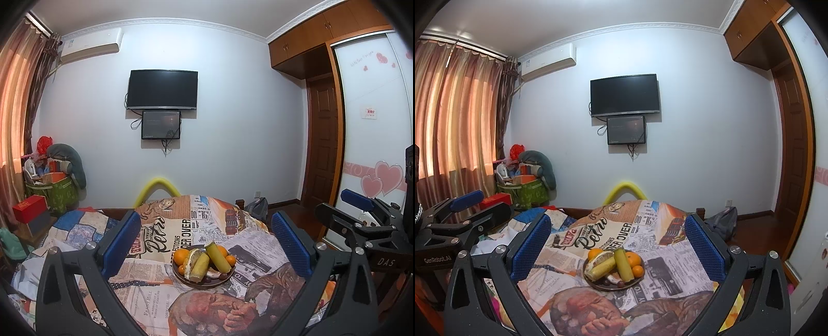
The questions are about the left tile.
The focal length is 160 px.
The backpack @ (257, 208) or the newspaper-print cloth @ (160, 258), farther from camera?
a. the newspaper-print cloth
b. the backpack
b
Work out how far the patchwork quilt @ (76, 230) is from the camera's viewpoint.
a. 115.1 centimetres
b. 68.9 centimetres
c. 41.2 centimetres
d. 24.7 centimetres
b
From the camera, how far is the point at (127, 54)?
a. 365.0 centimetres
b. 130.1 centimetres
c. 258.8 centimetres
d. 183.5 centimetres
b
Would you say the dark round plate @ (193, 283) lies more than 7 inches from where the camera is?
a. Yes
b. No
a
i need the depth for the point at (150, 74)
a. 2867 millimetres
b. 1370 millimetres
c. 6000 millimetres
b
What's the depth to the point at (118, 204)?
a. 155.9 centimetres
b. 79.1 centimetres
a
